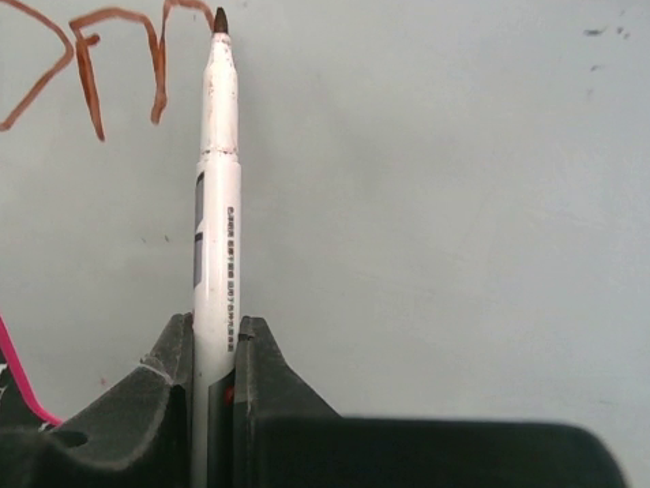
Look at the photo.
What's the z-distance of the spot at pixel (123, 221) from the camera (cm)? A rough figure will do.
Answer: 20cm
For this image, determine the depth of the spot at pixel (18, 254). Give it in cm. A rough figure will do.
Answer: 21cm
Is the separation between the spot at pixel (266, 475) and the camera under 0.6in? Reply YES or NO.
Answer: NO
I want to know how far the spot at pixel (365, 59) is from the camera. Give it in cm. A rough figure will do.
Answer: 16cm
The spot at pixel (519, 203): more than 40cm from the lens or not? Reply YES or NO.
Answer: NO
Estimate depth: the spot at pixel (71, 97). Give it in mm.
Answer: 171mm
